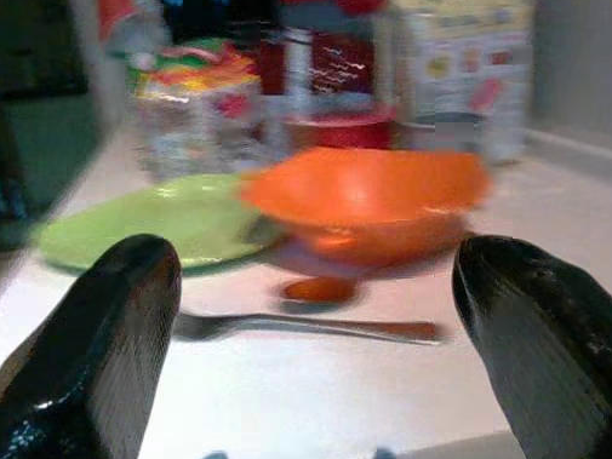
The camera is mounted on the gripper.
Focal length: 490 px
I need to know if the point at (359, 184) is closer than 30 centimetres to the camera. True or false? False
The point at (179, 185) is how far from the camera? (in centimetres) Around 54.1 centimetres
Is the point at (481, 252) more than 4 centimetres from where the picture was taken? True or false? True
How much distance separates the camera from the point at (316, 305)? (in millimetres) Around 310 millimetres
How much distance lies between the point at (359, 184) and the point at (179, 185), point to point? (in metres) Around 0.214 metres
